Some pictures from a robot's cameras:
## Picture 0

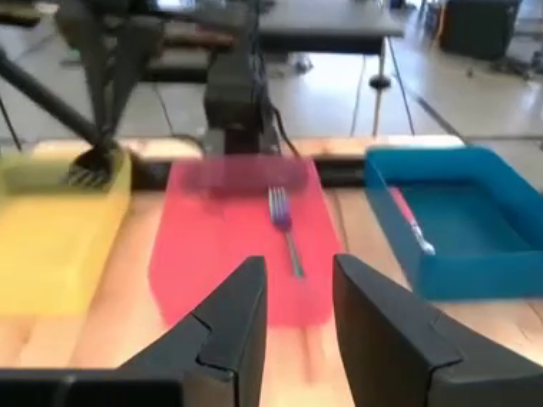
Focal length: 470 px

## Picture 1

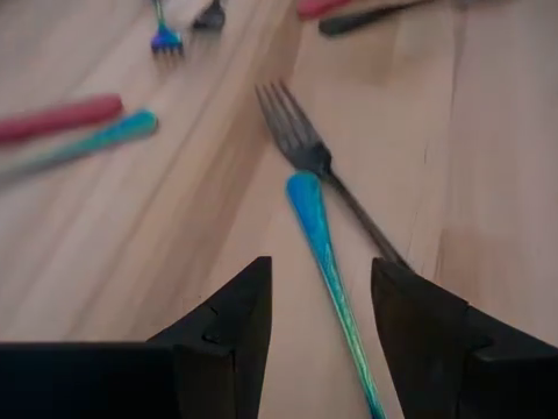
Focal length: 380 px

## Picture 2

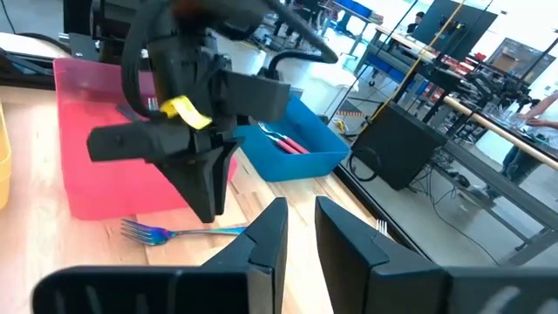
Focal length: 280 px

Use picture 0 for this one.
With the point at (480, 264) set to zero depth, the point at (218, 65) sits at 133 millimeters.
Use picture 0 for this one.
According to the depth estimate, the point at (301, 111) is 3070 millimeters from the camera.
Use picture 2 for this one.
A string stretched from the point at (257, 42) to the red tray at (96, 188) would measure 4415 millimeters.
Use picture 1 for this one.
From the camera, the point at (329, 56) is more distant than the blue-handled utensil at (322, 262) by 92 millimeters.
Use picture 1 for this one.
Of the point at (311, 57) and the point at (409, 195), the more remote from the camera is the point at (311, 57).
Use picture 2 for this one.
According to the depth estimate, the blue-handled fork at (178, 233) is 327 millimeters from the camera.
